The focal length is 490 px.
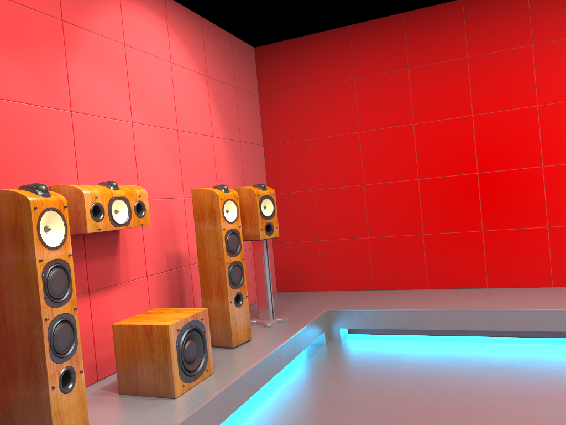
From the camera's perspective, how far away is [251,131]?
477 cm

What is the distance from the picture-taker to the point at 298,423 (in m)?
2.54

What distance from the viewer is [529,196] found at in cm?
408

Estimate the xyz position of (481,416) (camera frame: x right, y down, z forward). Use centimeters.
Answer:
(98, 101, 242)

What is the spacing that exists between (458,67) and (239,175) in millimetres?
2138

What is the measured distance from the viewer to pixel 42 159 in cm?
250

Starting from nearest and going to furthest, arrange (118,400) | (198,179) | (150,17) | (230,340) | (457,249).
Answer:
(118,400), (230,340), (150,17), (198,179), (457,249)

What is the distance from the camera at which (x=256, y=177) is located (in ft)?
15.7

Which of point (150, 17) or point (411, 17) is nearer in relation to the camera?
point (150, 17)

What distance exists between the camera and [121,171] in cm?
303

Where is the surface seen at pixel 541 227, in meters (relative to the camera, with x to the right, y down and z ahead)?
(2.15, 0.13, 4.06)

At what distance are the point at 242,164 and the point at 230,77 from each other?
2.60 ft

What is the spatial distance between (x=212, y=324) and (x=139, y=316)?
26.6 inches

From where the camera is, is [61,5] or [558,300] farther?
[558,300]

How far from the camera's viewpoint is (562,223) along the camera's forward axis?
4.00 meters

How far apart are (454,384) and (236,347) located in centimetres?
134

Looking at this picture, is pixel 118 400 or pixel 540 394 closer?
pixel 118 400

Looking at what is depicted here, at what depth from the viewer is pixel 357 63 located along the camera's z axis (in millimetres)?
4584

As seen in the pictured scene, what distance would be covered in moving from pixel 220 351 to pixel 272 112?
2.66 metres

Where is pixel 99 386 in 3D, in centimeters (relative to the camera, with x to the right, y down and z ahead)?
(-99, 94, 264)

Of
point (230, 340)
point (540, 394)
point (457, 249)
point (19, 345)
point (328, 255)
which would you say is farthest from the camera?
point (328, 255)

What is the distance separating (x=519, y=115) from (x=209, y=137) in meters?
2.58

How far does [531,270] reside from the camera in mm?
4106
